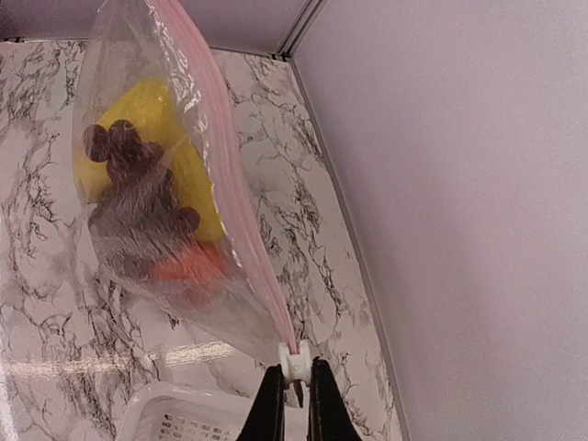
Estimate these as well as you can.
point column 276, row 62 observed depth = 68.2 cm
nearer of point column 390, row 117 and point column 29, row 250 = point column 29, row 250
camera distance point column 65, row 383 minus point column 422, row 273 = -18.0 cm
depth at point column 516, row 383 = 30.1 cm
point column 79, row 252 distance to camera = 34.6 cm
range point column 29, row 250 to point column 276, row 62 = 62.9 cm
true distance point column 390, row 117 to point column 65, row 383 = 61.1 cm
